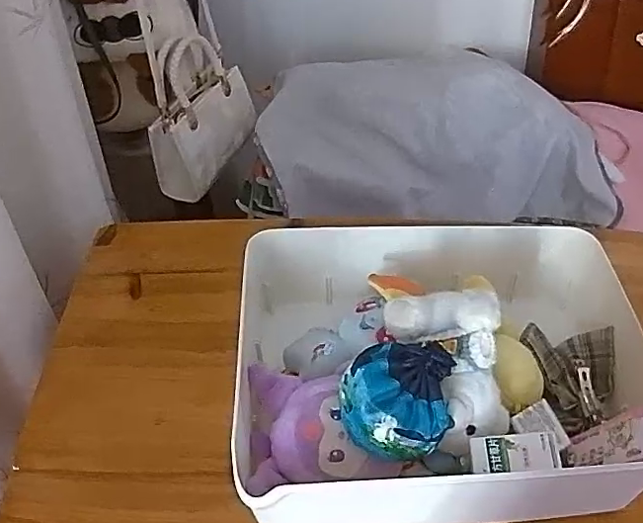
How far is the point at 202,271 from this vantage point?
0.605 meters

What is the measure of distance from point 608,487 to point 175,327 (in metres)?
0.393

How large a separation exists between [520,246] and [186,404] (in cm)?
33.9

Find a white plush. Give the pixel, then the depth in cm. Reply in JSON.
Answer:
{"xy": [444, 315], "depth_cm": 43.6}

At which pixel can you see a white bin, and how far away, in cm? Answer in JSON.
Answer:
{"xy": [444, 500], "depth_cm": 36.7}

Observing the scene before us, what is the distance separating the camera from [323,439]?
1.315 ft

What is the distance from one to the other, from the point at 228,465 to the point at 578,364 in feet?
1.021

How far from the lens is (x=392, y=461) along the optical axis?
387 millimetres

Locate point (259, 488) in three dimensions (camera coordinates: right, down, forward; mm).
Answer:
(-40, 148, 377)

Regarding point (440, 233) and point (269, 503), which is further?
point (440, 233)

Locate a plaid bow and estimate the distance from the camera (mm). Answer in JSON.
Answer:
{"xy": [578, 358], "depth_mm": 502}

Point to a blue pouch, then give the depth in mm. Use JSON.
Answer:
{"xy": [391, 403], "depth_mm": 385}

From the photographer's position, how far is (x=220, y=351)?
527 millimetres

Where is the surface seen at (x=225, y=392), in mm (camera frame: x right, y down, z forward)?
(-79, 109, 493)

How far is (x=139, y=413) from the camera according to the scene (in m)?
0.475

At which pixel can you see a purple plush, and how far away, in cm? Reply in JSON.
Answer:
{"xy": [303, 428], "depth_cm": 40.5}

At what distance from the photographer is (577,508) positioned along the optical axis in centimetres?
39.0

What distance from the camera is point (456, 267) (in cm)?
55.7

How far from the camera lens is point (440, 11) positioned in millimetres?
1151

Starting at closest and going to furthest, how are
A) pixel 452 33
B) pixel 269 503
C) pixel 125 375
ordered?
pixel 269 503 < pixel 125 375 < pixel 452 33

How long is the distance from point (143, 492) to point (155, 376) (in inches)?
4.49

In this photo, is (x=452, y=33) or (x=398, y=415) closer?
(x=398, y=415)
